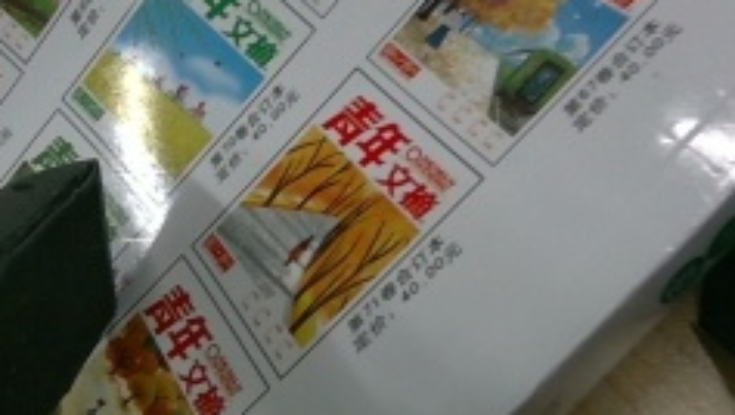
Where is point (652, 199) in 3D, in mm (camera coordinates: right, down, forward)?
(35, -1, 84)

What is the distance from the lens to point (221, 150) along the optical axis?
110 mm

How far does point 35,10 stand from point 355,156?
0.064 metres

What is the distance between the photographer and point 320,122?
0.104 metres

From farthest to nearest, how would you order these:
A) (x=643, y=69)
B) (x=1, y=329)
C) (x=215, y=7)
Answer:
(x=215, y=7) > (x=643, y=69) > (x=1, y=329)

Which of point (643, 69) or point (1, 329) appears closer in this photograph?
point (1, 329)

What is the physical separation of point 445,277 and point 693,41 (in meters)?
0.044

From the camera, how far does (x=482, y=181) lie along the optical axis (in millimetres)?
93

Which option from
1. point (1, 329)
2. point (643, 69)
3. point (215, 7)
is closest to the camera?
point (1, 329)

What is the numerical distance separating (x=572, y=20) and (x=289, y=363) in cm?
6.1

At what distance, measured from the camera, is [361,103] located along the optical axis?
0.102 metres

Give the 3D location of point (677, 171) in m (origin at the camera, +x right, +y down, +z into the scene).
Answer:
(0.038, -0.005, 0.083)

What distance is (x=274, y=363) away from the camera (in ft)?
0.311

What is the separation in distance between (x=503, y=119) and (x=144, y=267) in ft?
0.185

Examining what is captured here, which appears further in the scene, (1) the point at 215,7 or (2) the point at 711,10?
(1) the point at 215,7

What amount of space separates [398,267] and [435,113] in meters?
0.023

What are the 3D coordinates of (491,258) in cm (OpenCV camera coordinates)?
(1.6, 0.6, 8.6)

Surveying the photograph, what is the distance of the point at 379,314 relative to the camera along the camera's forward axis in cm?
8.5

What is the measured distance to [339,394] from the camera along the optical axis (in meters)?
0.084

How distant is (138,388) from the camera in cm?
9.8

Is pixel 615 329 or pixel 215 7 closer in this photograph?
pixel 615 329

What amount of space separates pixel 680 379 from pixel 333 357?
0.163 ft

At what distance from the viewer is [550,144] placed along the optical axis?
0.091 meters
